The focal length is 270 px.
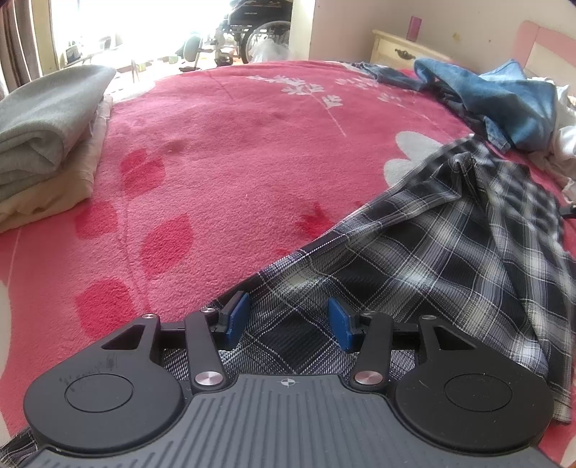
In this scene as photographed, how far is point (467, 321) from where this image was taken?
13.8 cm

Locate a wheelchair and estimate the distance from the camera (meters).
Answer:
(259, 25), 1.262 meters

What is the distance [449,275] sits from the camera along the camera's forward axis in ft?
0.541

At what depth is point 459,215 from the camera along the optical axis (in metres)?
0.205

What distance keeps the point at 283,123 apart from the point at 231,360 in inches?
10.26

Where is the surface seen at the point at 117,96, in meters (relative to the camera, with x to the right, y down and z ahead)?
(-0.265, -0.216, 0.310)

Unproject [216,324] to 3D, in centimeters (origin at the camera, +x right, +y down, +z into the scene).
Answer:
(-2.8, 3.5, 9.8)

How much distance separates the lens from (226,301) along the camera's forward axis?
149mm

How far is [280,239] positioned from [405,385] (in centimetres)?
14.0

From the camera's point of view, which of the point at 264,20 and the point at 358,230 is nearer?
the point at 358,230

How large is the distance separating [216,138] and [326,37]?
4.163 ft

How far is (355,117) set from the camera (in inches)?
12.80

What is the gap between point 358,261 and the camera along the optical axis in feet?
0.540

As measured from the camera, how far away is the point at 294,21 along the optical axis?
113.3cm

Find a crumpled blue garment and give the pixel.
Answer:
(504, 94)

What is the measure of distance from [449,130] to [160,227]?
44.9 centimetres

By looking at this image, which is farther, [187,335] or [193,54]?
[193,54]

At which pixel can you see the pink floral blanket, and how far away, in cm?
(234, 143), 25.7 cm

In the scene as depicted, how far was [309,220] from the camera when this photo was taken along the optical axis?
200mm

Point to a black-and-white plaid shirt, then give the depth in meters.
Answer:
(413,245), 0.180 meters

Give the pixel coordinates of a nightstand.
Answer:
(396, 47)
